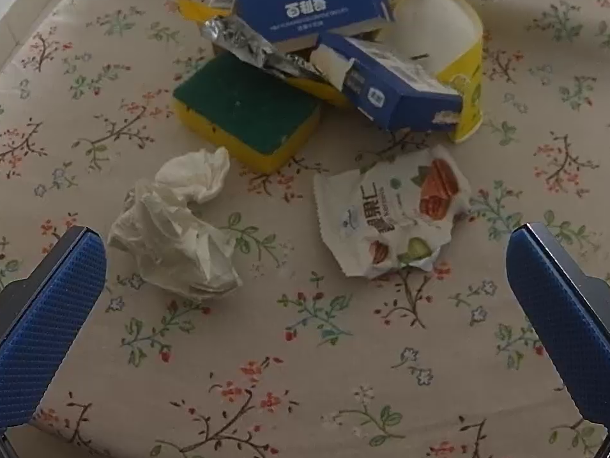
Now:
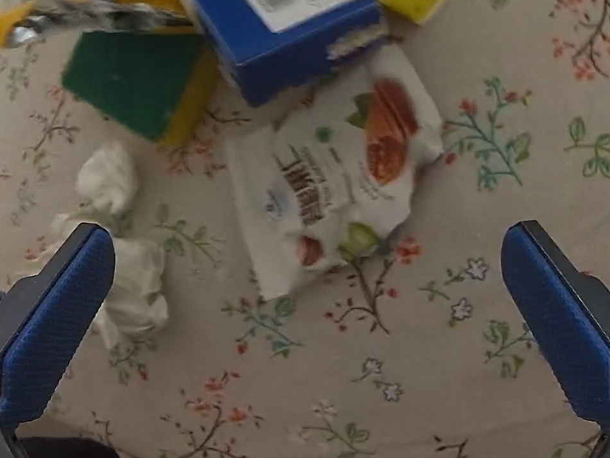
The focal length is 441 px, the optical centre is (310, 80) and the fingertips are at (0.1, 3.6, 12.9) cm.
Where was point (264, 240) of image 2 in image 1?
[339, 243]
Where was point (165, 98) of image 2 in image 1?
[282, 129]
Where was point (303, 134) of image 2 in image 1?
[383, 178]
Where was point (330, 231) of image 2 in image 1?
[396, 241]
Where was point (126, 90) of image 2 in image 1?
[246, 114]
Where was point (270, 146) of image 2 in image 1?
[357, 181]
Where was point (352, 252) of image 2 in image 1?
[408, 260]
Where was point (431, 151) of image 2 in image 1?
[466, 206]
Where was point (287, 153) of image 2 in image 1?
[370, 188]
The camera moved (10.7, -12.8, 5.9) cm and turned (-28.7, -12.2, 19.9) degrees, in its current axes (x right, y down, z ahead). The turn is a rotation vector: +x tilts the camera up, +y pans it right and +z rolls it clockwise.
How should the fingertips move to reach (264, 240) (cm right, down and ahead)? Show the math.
In image 1: (339, 243)
Lens distortion: small
Without the rotation = (339, 243) rotated by (28.7, 12.2, -19.9) degrees = (449, -16)
Parallax in y = -16 - 240 = -256 px
Pixels from centre = -16 - 80 = -96 px
Depth = (focal length * move down - pixels from centre * move ahead) / parallax = (441 * (-12.8) - (-96) * 5.9) / (-256) = (-5644.8 - (-566.4)) / (-256) = -5078.4 / (-256) = 19.8 cm
Right of the camera: about -2.2 cm
Down from the camera: about 7.5 cm
From the fingertips = (right, down, depth) - fingertips = (-2.2, 7.5, 19.8) - (0.1, 3.6, 12.9) = (-2.3, 3.9, 6.9) cm
If I closed now, would that point be between the fingertips? no
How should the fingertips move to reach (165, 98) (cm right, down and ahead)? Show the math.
In image 1: (282, 129)
Lens distortion: small
Without the rotation = (282, 129) rotated by (28.7, 12.2, -19.9) degrees = (357, -108)
Parallax in y = -108 - 98 = -206 px
Pixels from centre = -108 - 80 = -188 px
Depth = (focal length * move down - pixels from centre * move ahead) / parallax = (441 * (-12.8) - (-188) * 5.9) / (-206) = (-5644.8 - (-1109.2)) / (-206) = -4535.6 / (-206) = 22.0 cm
Right of the camera: about -7.6 cm
Down from the camera: about 0.9 cm
From the fingertips = (right, down, depth) - fingertips = (-7.6, 0.9, 22.0) - (0.1, 3.6, 12.9) = (-7.7, -2.7, 9.1) cm
If I closed now, would that point be between the fingertips? no
